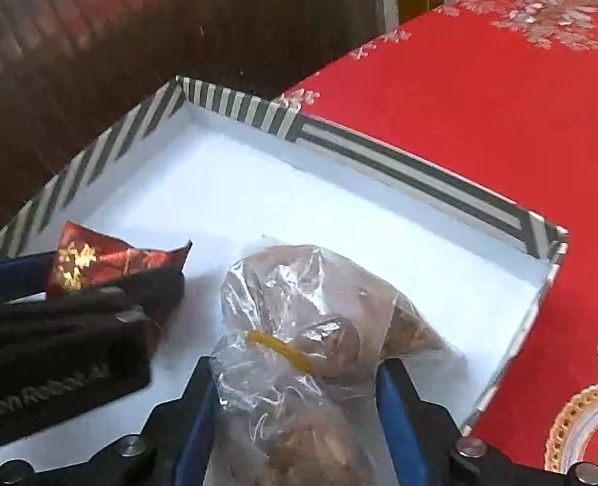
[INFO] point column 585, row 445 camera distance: 10.9 centimeters
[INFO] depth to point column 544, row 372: 13.0 centimeters
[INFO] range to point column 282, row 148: 20.8 centimeters
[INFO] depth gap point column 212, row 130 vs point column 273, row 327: 12.5 centimeters
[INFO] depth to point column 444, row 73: 24.9 centimeters
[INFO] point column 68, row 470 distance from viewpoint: 6.9 centimeters
